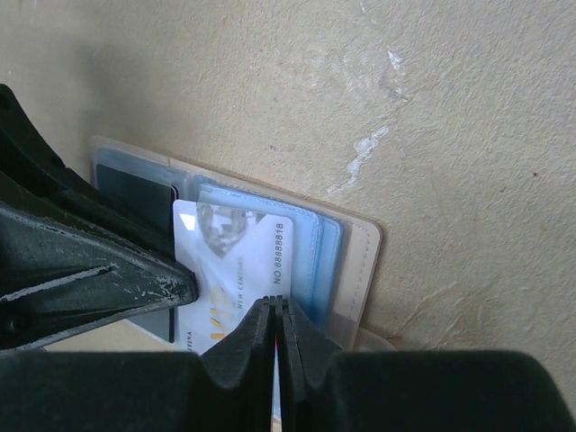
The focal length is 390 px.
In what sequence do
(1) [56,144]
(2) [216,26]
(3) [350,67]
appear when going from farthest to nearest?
(1) [56,144] > (2) [216,26] > (3) [350,67]

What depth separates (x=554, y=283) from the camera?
109 millimetres

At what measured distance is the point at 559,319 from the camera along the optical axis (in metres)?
0.110

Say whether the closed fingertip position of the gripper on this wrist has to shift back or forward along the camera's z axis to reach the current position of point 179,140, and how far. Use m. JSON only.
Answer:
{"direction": "forward", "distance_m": 0.027}

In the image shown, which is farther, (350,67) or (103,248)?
(103,248)

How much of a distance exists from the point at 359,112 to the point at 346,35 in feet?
0.079

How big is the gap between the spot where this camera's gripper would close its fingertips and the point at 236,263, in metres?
0.023

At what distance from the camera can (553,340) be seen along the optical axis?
112mm

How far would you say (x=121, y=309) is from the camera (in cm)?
16.6

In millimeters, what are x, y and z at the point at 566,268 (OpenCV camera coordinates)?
(76, 14, 107)

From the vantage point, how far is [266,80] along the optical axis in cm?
14.4

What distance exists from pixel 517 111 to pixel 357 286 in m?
0.075

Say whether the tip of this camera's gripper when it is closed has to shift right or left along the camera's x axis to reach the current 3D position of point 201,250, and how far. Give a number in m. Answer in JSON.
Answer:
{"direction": "left", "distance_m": 0.033}

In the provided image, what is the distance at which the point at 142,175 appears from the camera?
0.613ft

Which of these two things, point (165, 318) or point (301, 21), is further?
point (165, 318)

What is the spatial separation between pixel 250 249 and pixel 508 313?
0.091m

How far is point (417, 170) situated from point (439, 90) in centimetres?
2.4

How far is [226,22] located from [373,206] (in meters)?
0.089

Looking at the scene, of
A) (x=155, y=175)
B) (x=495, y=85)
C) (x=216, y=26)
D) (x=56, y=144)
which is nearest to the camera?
(x=495, y=85)

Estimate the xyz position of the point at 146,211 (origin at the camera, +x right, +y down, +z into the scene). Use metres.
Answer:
(-0.069, -0.002, 0.189)

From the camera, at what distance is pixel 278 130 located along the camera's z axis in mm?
146

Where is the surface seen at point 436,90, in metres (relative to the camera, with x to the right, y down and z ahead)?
(0.043, -0.037, 0.114)

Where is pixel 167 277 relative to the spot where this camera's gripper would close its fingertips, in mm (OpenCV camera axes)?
(-46, -3, 14)

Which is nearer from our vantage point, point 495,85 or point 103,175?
point 495,85

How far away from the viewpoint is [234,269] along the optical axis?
161 mm

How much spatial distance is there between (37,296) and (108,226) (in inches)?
1.68

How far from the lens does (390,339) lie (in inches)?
5.54
